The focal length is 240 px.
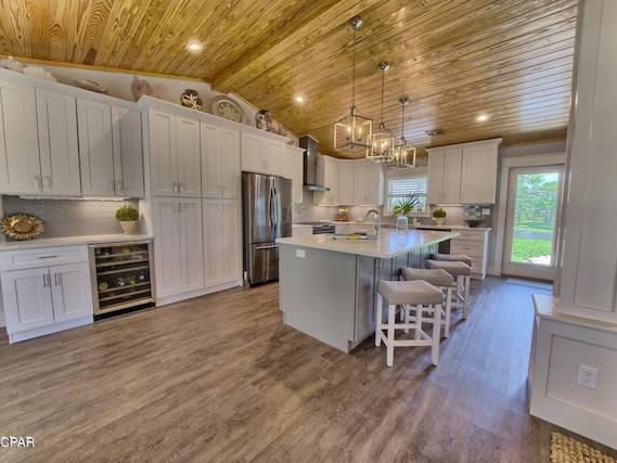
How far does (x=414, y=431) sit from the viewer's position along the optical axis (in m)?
1.40

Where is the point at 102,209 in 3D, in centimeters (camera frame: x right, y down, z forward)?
(-264, -28, 304)

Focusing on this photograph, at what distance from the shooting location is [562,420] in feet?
4.75

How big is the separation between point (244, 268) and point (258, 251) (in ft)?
1.19

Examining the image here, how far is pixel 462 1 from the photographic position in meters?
2.18

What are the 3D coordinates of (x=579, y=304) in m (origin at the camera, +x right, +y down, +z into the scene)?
(1.53, 0.41, 1.43)

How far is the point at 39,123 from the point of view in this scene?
239cm

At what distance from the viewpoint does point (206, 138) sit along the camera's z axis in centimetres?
337

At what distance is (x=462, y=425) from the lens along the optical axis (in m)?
1.44

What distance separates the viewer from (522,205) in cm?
474

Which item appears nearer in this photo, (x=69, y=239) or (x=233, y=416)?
(x=233, y=416)

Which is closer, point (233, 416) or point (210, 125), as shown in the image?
point (233, 416)

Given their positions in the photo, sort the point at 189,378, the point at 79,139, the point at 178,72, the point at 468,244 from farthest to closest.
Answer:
the point at 468,244 → the point at 178,72 → the point at 79,139 → the point at 189,378

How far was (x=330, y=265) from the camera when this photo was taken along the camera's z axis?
2.20m

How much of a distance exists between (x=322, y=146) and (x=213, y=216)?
3494mm

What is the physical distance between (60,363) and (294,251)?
214 cm

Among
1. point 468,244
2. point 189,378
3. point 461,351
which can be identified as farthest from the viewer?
point 468,244

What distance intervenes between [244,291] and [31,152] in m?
2.82

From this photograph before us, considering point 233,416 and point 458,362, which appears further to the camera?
point 458,362

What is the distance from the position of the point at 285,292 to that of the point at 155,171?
217cm

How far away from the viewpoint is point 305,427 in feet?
4.62

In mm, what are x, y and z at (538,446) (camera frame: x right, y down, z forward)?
(1210, 1134, 1323)

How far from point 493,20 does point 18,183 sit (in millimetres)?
4836
